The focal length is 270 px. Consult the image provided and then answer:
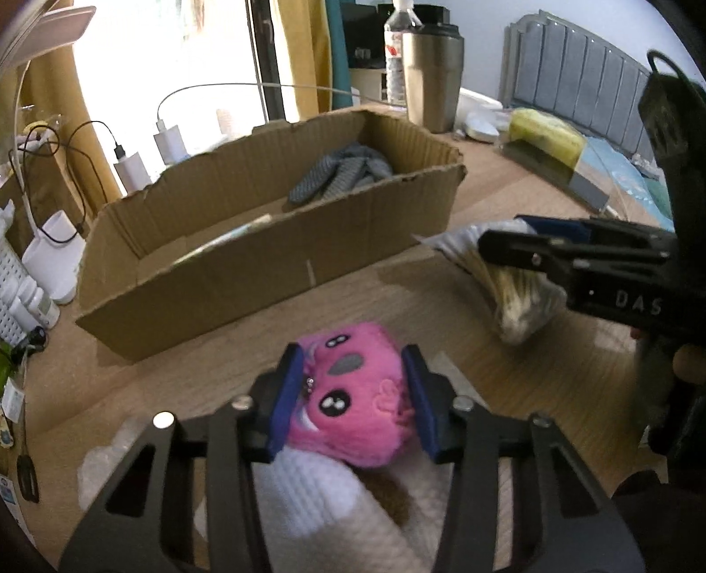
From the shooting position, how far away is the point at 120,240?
171 mm

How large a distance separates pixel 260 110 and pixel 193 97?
0.670 metres

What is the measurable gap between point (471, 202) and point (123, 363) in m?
0.324

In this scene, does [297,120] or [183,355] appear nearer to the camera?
[183,355]

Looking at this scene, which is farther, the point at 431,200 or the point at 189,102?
the point at 189,102

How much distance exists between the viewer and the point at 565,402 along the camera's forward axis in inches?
4.52

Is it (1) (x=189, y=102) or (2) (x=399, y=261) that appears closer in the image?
(2) (x=399, y=261)

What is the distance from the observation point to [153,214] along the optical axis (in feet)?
0.600

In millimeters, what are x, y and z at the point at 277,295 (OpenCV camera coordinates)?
(-46, 5, 164)

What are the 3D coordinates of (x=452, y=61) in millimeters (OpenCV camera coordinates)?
(130, -290, 245)

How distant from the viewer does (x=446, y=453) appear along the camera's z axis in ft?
0.208

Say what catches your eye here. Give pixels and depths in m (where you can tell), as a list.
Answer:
- white knitted cloth (326, 499): 0.071 m
- cardboard box (281, 246): 0.129 m
- water bottle (399, 46)
- pink plush toy (357, 397): 0.094 m
- grey dotted cloth (344, 175): 0.203 m

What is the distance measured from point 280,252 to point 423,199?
8.8 centimetres

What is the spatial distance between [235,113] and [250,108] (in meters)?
0.113

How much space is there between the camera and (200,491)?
0.317ft

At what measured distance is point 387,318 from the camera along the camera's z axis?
6.33 inches

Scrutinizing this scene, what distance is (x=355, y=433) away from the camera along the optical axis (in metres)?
0.084

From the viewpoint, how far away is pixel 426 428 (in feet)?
0.244
